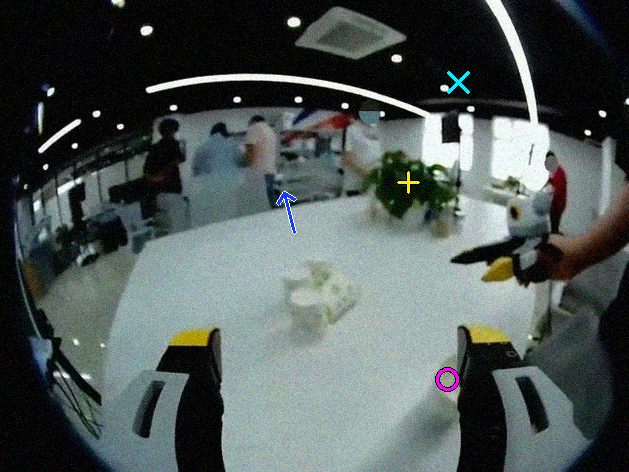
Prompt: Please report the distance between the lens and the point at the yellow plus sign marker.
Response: Roughly 0.7 m from the viewpoint.

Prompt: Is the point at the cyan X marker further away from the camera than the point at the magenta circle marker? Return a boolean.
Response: true

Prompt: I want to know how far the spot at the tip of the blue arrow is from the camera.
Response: 2.5 m.

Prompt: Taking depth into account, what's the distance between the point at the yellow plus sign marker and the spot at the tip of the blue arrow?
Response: About 2.0 m apart.

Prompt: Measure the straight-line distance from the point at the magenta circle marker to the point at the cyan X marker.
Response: The distance is about 5.1 m.

